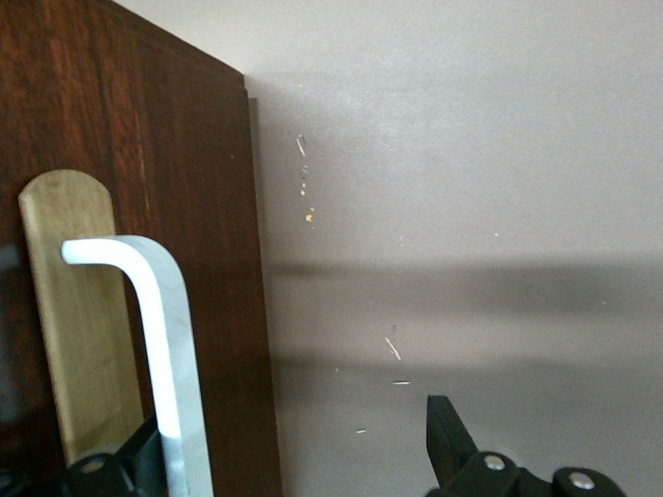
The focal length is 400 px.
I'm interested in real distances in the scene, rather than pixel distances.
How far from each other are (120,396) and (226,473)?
0.107 meters

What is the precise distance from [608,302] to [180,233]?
0.756ft

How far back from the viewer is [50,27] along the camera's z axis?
0.128m

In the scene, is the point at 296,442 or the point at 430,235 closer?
the point at 430,235

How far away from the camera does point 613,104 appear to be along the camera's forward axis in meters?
0.207

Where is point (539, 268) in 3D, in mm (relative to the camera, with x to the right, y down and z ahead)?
(117, 9, 229)

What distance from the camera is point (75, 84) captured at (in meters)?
0.136

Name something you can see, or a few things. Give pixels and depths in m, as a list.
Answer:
- white handle (155, 341): 0.114 m
- pale wooden plate (77, 321): 0.126 m

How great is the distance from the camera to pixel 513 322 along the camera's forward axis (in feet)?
0.781

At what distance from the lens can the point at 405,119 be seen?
9.33 inches

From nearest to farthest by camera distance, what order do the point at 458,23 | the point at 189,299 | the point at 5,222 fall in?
the point at 5,222 → the point at 189,299 → the point at 458,23

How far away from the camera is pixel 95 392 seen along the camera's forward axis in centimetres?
13.1

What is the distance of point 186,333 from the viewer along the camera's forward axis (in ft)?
0.393

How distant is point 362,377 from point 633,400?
15.8cm

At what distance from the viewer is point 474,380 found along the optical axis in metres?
0.250

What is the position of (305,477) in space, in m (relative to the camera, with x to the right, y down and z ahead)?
(-0.022, 0.167, 0.296)

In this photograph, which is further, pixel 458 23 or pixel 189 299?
pixel 458 23

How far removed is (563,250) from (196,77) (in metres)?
0.219
